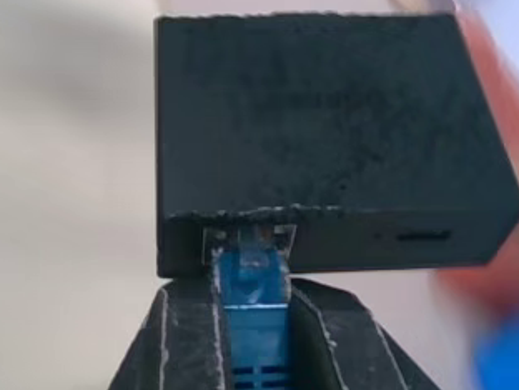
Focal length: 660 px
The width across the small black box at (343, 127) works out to 0.051 m.
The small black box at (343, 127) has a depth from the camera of 0.098 m.
